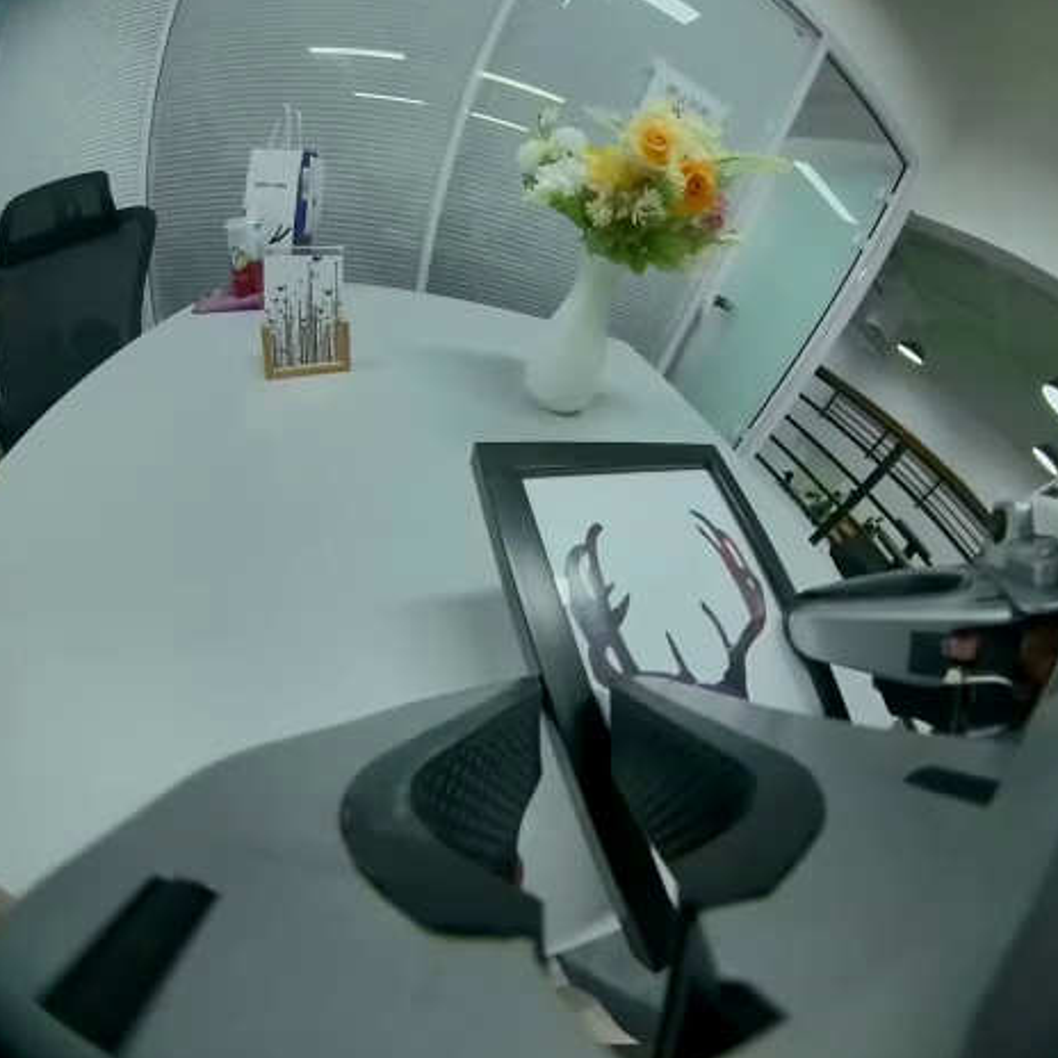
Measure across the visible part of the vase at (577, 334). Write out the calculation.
Actual size ≈ 7.8 cm
Edges: (550, 319), (606, 351)
Size in pixels = sqrt((606 - 550)^2 + (351 - 319)^2) = 64 px
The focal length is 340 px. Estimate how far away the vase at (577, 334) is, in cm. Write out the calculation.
Distance = focal length * actual size / size in pixels = 340 * 7.8 / 64 = 41.4 cm
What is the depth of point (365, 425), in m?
0.30
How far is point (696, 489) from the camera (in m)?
0.17
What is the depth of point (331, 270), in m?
0.29
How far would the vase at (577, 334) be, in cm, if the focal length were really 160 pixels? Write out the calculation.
Distance = focal length * actual size / size in pixels = 160 * 7.8 / 64 = 19.5 cm
